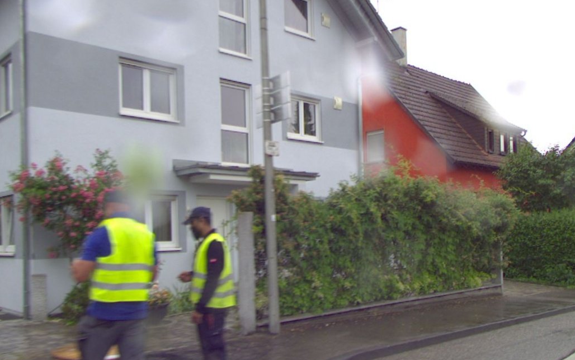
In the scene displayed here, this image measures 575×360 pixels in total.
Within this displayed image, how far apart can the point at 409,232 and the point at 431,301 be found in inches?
54.9

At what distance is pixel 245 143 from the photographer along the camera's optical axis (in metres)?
14.8

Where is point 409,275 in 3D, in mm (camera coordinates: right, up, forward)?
(2309, -1740, 10380)

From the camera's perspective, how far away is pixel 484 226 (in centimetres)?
1199

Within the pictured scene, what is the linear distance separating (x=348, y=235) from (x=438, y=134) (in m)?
13.4

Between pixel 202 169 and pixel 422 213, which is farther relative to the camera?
pixel 202 169

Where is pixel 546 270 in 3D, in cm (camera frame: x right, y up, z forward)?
(772, -261, 1649)

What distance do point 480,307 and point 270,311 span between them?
461 centimetres

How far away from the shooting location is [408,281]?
10.6 metres

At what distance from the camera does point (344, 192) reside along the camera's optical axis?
9.48 metres

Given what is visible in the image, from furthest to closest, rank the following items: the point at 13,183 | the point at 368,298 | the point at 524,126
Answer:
the point at 524,126 → the point at 13,183 → the point at 368,298

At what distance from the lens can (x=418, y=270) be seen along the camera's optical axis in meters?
10.8

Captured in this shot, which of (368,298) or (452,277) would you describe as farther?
(452,277)

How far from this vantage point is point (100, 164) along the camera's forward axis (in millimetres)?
11245

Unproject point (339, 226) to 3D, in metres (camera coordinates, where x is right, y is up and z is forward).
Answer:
(0.86, -0.74, 9.13)

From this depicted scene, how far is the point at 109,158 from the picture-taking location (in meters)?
11.7

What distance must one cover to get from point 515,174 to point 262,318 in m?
12.4

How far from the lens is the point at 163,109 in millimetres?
13773

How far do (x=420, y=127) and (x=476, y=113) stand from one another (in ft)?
11.0

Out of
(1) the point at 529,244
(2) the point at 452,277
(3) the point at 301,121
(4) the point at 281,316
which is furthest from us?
(1) the point at 529,244

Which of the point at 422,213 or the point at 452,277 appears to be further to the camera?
the point at 452,277

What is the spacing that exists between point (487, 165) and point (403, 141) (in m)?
3.73

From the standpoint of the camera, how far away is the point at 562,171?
57.6 feet
